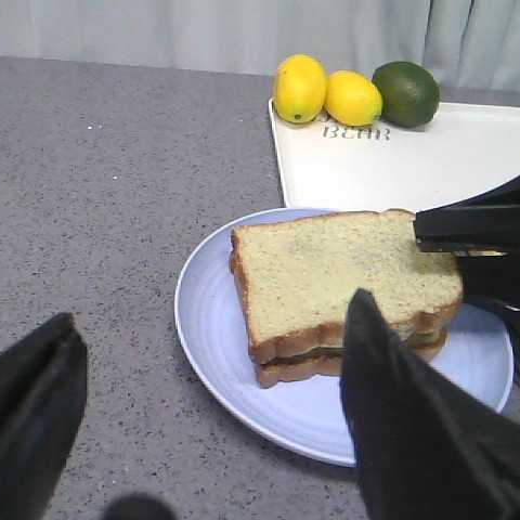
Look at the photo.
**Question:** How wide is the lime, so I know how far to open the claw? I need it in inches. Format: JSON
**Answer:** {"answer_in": 2.4}

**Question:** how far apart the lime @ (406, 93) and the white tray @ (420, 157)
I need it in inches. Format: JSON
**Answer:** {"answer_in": 3.0}

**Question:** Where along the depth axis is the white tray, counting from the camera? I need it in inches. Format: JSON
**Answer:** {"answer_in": 23.1}

